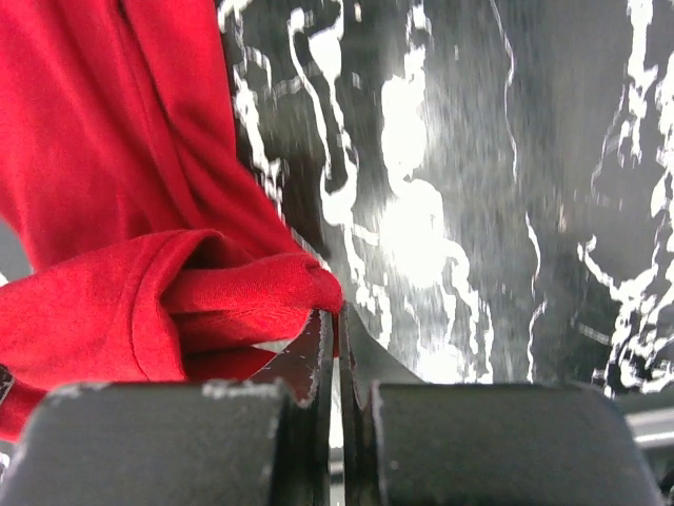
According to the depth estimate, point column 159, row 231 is twenty-one centimetres from the camera.
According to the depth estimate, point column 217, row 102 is twenty centimetres from the camera.
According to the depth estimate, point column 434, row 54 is twenty centimetres from the camera.
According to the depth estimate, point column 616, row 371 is twenty-seven centimetres from the camera.
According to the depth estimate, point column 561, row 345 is twenty-six centimetres from the camera.
